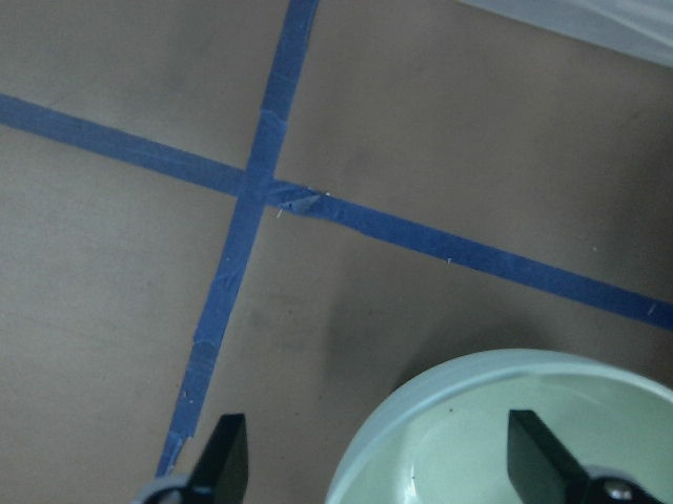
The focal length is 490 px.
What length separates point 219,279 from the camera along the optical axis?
182 millimetres

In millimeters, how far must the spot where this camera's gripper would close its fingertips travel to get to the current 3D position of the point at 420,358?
40

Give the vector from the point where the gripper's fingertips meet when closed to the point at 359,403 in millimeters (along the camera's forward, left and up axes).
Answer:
(33, 4, -2)

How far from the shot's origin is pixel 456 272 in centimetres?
18.4

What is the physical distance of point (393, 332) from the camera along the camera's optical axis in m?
0.188

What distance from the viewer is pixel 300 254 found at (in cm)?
18.1

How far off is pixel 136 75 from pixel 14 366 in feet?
0.392

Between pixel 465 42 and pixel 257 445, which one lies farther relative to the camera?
pixel 257 445

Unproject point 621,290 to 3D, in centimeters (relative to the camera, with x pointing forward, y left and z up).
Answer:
(18.8, -10.9, -1.5)

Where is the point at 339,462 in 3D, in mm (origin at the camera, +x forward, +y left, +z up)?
(198, 0, -85)

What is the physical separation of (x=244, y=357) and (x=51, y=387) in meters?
0.076

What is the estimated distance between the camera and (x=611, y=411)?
0.559 feet

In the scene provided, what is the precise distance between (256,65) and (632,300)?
0.166 m

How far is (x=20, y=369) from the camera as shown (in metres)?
0.186

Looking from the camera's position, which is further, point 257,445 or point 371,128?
point 257,445

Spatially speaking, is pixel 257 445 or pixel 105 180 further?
pixel 257 445

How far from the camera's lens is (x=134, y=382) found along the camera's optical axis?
18.8cm

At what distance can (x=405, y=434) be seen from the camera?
7.42 inches

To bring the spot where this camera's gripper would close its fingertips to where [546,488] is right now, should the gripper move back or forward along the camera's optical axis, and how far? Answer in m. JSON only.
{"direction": "back", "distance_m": 0.039}

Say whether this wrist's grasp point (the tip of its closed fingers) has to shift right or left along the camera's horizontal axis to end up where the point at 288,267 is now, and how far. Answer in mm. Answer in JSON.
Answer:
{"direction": "left", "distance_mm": 30}

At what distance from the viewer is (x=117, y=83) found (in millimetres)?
168

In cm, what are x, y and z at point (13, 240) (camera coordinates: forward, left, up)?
(17.7, 11.8, 0.4)

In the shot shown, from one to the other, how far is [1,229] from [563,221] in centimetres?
20.6

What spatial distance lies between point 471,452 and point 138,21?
0.200m

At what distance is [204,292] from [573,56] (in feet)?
0.517
